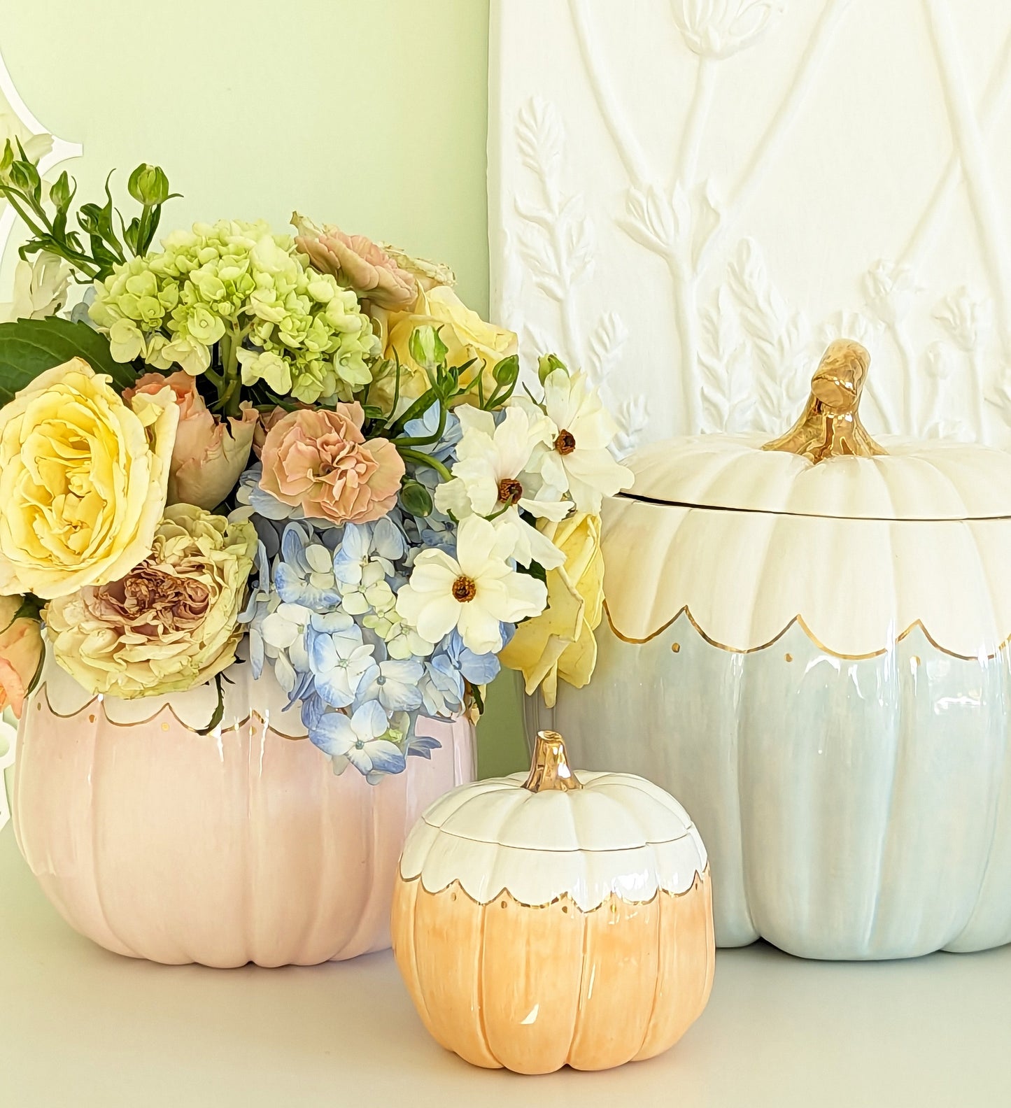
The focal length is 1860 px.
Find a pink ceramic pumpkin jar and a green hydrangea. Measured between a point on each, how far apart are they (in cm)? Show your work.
Pink ceramic pumpkin jar: at (215, 825), depth ≈ 81.3 cm
Green hydrangea: at (238, 311), depth ≈ 75.2 cm
Offset in the image plane ≈ 21.8 cm
Depth offset = 81.3 − 75.2 = 6.1 cm
Straight-line distance = √(offset in the image plane² + depth offset²) = √(21.8² + 6.1²) = 22.6 cm
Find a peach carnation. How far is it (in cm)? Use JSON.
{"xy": [330, 466], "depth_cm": 74.9}
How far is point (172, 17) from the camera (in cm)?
108.9
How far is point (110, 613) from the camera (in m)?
0.76
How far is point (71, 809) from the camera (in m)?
0.83
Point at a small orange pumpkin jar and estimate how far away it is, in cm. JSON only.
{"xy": [555, 918], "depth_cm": 72.1}
